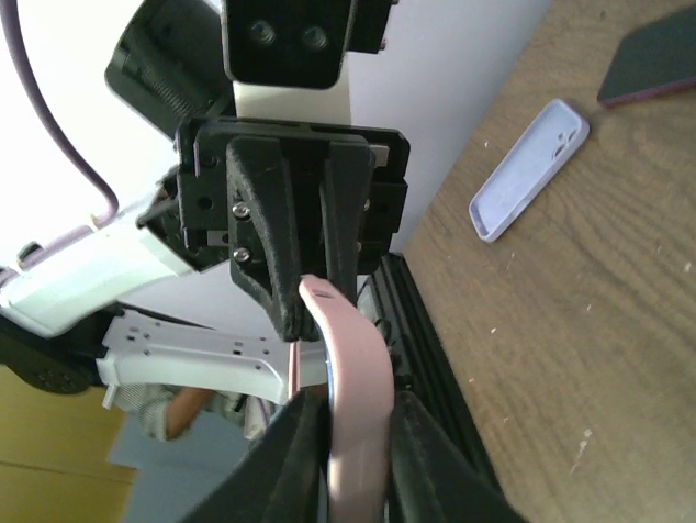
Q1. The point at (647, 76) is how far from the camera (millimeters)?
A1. 342

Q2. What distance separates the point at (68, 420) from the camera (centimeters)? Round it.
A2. 265

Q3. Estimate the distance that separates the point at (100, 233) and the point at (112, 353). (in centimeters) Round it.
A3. 15

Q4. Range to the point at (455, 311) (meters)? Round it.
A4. 0.50

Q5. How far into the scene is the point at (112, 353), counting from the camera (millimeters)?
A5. 406

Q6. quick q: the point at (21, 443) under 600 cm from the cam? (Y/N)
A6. Y

